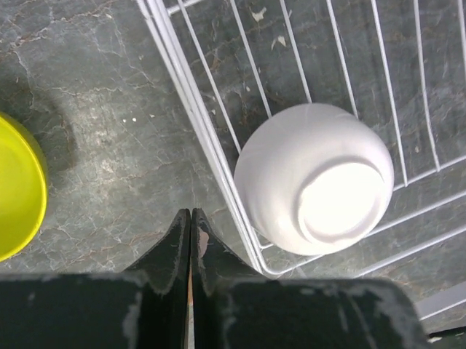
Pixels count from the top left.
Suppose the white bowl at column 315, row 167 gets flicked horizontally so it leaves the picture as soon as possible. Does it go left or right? right
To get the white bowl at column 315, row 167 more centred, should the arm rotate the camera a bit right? yes
